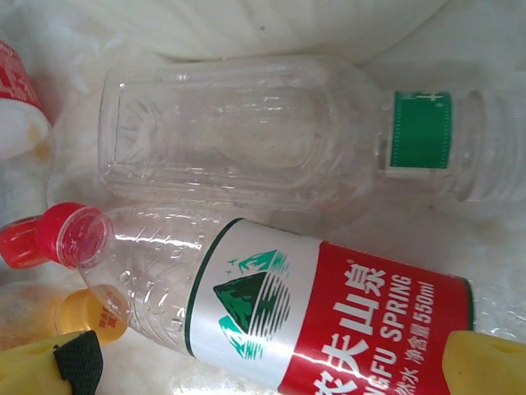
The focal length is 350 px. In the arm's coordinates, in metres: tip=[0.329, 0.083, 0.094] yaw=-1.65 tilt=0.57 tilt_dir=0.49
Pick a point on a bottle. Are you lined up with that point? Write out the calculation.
Bottle: pixel (339, 328)
Where the gripper would land: (292, 328)
Offset right in the picture ≈ 0.015 m
Offset up in the picture ≈ 0.000 m
Picture right, in the arm's axes = (cos(yaw), sin(yaw)) = (cos(-1.65), sin(-1.65)) = (-0.079, -0.997)
Picture up, in the arm's axes = (-sin(yaw), cos(yaw)) = (0.997, -0.079)
Move = offset right * picture right + offset up * picture up = 0.015 * (-0.079, -0.997) + 0.000 * (0.997, -0.079) = (-0.001, -0.015) m
New position = tip + move = (0.329, 0.083) + (-0.001, -0.015) = (0.328, 0.068) m
Distance to move = sqrt((-0.001)^2 + (-0.015)^2) = 0.015 m
Lined up (within 0.02 m)? 0.015 < 0.02, so yes
